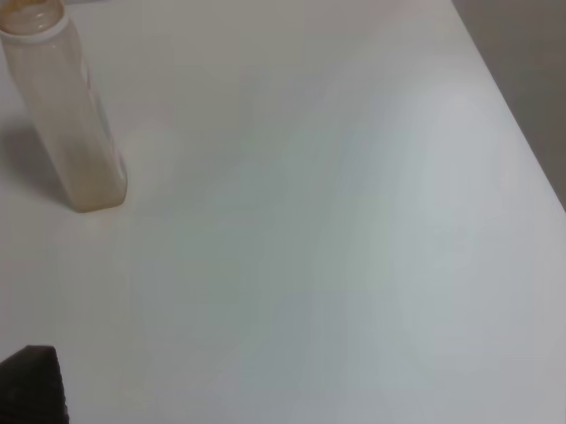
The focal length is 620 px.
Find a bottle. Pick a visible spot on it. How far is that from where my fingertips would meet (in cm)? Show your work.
Where the fingertips would meet: pixel (319, 398), depth ≈ 12.0 cm
Bottle: pixel (48, 68), depth ≈ 37.0 cm
Ahead = object depth - fingertip depth = 37.0 - 12.0 = 25.0 cm
Right of the fingertips ≈ -15.5 cm
Down from the fingertips ≈ -13.4 cm
Straight-line distance = sqrt(ahead^2 + right^2 + down^2) = sqrt(25.0^2 + (-15.5)^2 + (-13.4)^2) = 32.3 cm
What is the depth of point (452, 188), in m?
0.488
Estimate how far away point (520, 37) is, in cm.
89.9
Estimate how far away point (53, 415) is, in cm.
11.2
